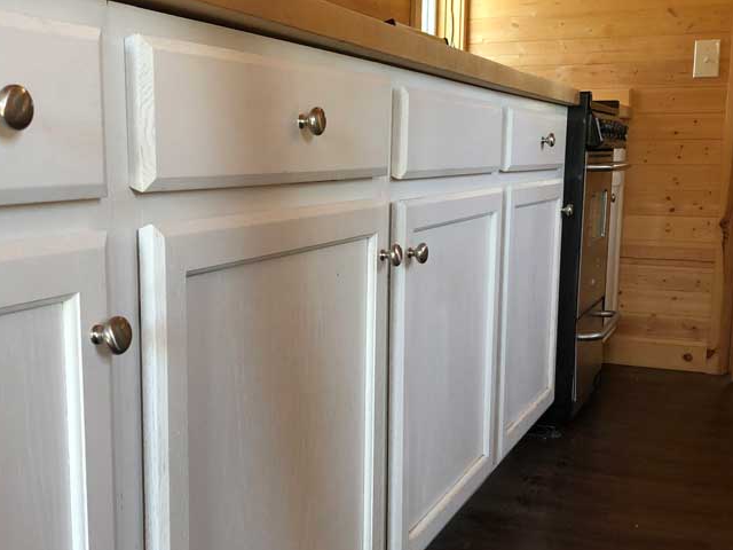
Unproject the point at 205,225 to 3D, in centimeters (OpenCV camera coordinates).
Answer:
(-16, -5, 92)

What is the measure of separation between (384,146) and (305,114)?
257 mm

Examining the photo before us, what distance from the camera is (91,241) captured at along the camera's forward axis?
0.77 meters

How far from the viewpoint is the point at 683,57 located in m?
3.55

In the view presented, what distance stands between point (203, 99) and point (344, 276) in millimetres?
399

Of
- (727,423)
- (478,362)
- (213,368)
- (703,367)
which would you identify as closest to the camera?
(213,368)

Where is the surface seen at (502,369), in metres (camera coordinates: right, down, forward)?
(0.29, 0.20, 2.05)

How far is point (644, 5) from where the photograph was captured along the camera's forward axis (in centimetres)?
359

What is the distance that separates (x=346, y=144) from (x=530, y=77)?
1.00 m

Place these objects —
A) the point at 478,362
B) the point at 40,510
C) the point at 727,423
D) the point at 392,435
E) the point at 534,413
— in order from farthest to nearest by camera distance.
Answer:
the point at 727,423 > the point at 534,413 > the point at 478,362 > the point at 392,435 > the point at 40,510

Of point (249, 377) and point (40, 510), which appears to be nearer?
point (40, 510)

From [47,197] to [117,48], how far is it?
16 centimetres

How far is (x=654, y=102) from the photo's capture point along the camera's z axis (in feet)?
11.8

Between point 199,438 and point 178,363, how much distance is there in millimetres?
103

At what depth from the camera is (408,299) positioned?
145 centimetres

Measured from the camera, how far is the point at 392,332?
1.42m

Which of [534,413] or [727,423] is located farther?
[727,423]

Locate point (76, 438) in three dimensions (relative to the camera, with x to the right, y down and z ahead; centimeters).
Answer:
(-23, 13, 76)

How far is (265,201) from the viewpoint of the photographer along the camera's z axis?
105 centimetres

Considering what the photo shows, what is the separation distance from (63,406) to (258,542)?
0.40 metres

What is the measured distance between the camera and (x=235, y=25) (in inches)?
39.0

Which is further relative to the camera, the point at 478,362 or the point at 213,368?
the point at 478,362

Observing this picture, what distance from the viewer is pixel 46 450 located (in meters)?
0.73
